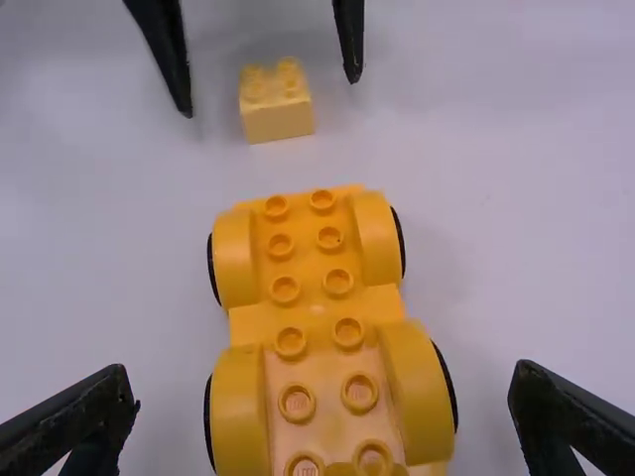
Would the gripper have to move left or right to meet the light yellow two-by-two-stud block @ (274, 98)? left
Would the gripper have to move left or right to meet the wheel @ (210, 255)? left
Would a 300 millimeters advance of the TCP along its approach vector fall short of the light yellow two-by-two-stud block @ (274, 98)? no
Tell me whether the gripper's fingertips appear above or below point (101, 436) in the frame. above
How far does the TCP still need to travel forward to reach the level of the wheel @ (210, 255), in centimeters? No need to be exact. 4
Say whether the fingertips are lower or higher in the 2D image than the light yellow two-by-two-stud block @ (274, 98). lower
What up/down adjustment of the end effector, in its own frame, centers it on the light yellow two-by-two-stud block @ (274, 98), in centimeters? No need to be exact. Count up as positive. 5
